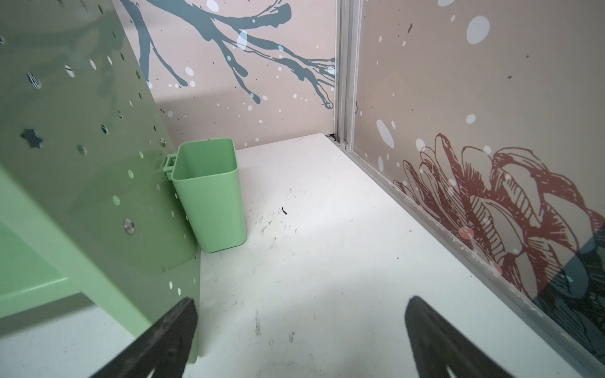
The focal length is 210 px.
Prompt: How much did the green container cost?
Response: The photo can't show that.

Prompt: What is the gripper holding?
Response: Nothing.

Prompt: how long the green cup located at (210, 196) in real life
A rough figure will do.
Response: Looks like 13 cm.

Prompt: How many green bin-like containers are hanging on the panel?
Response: One.

